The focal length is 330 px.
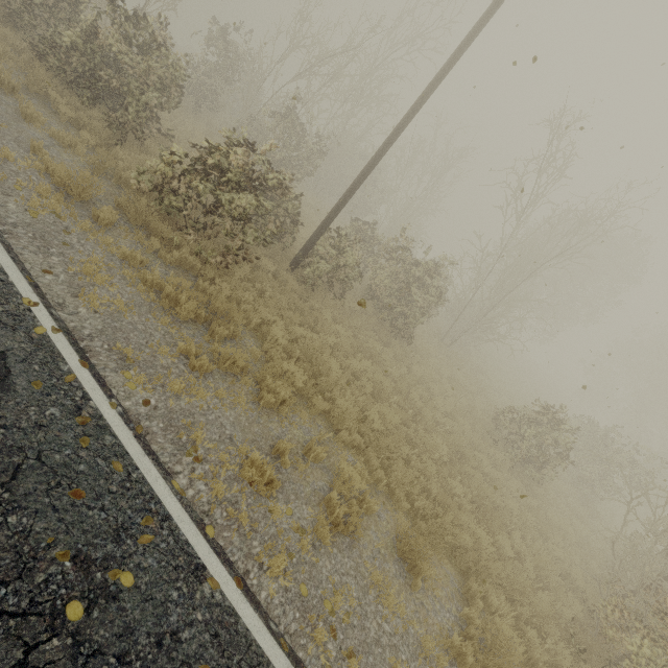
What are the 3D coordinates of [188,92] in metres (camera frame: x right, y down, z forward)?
(-8.13, -13.50, 18.66)

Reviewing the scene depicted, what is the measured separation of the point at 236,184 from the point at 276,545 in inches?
279

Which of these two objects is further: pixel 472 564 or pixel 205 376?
pixel 472 564

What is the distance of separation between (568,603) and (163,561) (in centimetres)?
945

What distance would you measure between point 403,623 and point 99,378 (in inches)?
221

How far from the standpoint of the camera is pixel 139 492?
3.77 m

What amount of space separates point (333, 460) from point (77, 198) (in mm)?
7466

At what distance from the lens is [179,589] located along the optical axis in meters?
3.38

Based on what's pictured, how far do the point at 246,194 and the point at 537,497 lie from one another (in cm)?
1307

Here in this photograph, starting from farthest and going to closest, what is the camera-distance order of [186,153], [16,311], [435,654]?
[186,153] > [435,654] > [16,311]

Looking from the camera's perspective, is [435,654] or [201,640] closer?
[201,640]

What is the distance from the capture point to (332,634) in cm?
416

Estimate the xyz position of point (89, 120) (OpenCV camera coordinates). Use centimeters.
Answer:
(-665, -580, 908)

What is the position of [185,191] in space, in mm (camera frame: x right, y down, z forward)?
(-3481, -3334, 7816)

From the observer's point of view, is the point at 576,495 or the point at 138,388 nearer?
the point at 138,388

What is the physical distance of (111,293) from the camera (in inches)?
227

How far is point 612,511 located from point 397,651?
18279mm

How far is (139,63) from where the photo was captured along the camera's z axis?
9.50m

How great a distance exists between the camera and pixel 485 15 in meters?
8.23

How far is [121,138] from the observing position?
10.9 m

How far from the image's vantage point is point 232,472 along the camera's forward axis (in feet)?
16.1

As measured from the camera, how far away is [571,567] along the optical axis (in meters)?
10.2

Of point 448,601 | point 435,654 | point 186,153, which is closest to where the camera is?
point 435,654
